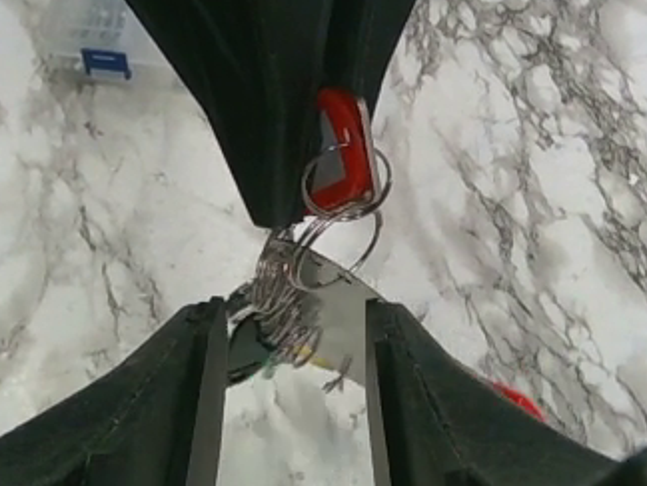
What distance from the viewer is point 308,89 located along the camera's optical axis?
142mm

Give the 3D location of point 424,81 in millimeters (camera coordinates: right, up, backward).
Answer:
(66, 106, -511)

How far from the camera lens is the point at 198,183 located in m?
0.47

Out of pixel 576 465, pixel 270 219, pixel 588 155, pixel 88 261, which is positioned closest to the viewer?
pixel 576 465

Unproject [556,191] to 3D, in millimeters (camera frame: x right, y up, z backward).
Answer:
(142, 32, -477)

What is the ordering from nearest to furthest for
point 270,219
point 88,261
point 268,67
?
1. point 268,67
2. point 270,219
3. point 88,261

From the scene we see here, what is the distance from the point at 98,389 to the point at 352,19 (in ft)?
0.25

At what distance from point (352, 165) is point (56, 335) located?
0.32 metres

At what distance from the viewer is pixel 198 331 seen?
0.420ft

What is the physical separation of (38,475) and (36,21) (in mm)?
507

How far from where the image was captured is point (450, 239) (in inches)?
18.01

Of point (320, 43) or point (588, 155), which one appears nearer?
point (320, 43)

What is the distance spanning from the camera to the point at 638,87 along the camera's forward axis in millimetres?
519

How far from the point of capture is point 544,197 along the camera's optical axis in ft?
1.55

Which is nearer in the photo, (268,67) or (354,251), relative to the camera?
(268,67)

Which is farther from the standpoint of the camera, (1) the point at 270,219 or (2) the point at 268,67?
(1) the point at 270,219

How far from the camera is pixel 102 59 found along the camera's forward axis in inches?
18.12

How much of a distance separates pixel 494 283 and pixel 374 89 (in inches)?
12.25

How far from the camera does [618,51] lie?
20.95 inches

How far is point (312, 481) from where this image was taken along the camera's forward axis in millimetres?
391

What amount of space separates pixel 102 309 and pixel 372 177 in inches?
12.35

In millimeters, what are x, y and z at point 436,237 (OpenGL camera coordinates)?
(66, 4, -458)

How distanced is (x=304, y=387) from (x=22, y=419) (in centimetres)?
14.4
